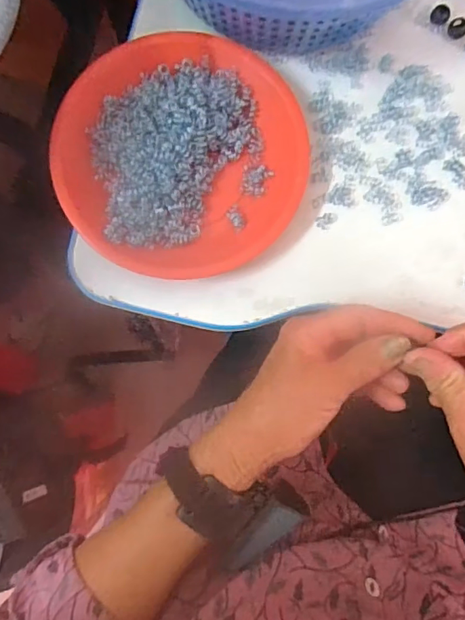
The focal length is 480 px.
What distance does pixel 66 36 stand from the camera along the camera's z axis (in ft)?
1.803

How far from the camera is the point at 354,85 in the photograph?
41.1 centimetres

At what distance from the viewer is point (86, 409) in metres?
0.986

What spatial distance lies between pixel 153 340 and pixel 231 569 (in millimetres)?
678

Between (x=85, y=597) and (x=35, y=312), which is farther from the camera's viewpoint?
(x=35, y=312)

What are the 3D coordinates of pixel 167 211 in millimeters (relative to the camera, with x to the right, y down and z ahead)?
(-52, -77, 381)

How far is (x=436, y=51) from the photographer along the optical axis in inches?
16.28

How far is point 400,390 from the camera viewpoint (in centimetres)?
31.8

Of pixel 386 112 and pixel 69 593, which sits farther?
pixel 386 112

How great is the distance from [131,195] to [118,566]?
260 mm

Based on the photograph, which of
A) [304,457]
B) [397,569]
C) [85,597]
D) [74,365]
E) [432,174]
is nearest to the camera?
[85,597]

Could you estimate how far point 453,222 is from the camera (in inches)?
15.72

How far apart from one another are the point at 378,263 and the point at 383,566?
0.235 metres

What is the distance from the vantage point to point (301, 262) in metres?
0.393

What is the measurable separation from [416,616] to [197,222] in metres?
0.336

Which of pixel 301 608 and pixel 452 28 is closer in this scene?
pixel 301 608

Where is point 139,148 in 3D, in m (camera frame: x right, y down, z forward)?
(-0.071, -0.124, 0.373)

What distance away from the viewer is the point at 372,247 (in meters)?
0.400

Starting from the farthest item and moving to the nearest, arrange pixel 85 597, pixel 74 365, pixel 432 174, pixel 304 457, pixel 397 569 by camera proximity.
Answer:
1. pixel 74 365
2. pixel 304 457
3. pixel 432 174
4. pixel 397 569
5. pixel 85 597

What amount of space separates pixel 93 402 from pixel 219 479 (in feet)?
2.440

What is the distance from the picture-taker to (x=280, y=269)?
39.0cm

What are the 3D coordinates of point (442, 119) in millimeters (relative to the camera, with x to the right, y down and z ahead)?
(177, -160, 408)

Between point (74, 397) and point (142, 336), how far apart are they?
0.180 metres
